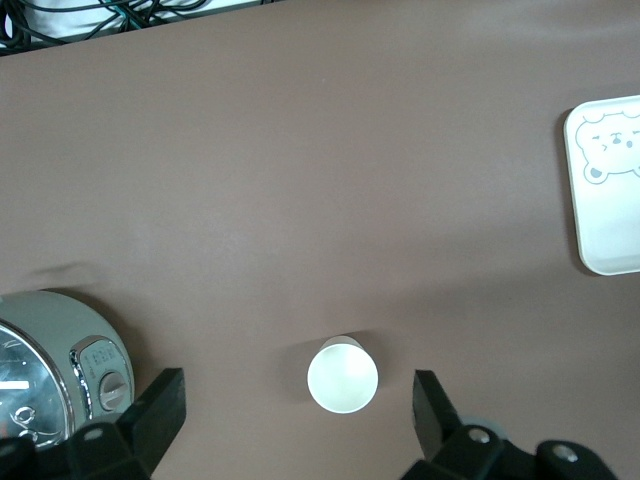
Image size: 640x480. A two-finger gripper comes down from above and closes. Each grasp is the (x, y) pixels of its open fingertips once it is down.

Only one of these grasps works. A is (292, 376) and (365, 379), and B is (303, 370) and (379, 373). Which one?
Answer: B

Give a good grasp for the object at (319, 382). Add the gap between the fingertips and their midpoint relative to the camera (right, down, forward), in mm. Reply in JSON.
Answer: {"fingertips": [[303, 371], [380, 366]], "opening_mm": 90, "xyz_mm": [22, 145, 450]}

